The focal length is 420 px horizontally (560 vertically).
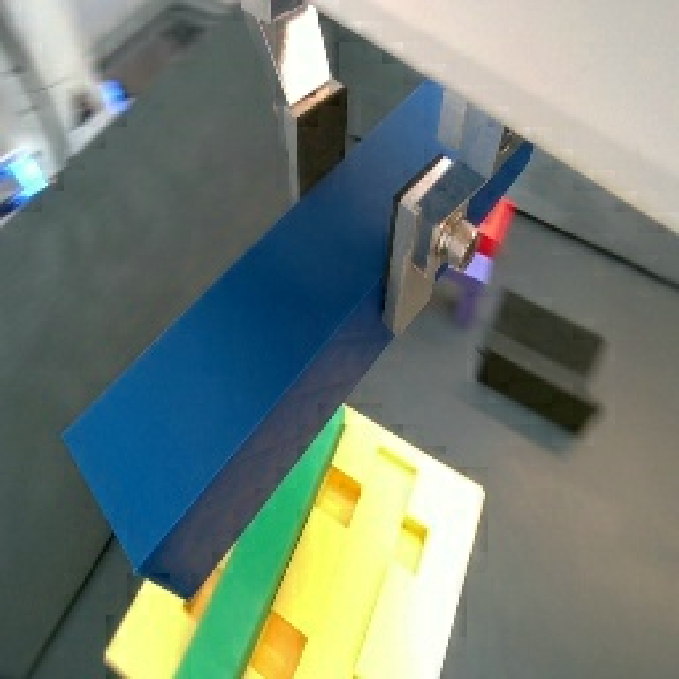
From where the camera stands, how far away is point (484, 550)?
0.399 meters

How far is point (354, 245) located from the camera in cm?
14.6

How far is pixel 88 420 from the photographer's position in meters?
0.116

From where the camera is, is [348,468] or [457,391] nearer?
[348,468]

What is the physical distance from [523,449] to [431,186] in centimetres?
38.9

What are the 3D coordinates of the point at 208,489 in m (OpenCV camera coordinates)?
(-0.033, 0.029, 0.110)

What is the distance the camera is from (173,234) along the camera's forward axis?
449 millimetres

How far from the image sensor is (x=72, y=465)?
0.373 metres

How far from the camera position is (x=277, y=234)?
5.83 inches

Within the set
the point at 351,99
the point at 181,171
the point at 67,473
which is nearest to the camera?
the point at 67,473

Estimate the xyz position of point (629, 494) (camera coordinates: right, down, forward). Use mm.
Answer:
(307, 118, 423)

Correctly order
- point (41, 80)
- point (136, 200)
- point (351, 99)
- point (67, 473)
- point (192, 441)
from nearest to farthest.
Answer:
point (192, 441) < point (67, 473) < point (136, 200) < point (41, 80) < point (351, 99)

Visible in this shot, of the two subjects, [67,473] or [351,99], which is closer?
[67,473]

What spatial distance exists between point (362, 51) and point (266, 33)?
22.79 inches

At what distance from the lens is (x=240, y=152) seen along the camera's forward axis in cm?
51.1

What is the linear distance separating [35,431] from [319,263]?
33.9 cm

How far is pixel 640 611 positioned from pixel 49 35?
0.778 m

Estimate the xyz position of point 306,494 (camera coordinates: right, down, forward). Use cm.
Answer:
(-2.1, 9.3, 33.9)

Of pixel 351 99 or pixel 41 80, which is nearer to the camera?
pixel 41 80

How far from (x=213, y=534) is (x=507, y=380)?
40.2 cm

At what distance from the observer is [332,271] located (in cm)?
14.1

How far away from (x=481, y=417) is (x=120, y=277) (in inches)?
15.53

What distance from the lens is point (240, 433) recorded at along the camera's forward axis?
11.5cm
